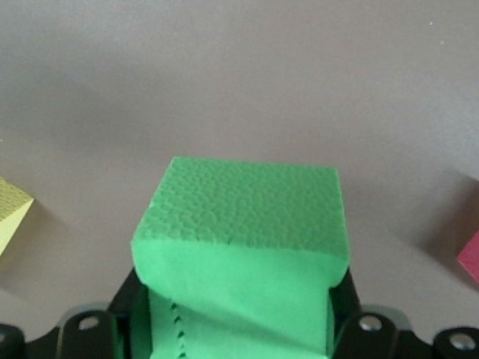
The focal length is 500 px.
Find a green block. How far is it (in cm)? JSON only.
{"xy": [241, 250], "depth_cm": 13.2}
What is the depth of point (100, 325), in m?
0.114
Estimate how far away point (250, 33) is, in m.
0.327
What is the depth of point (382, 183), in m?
0.341
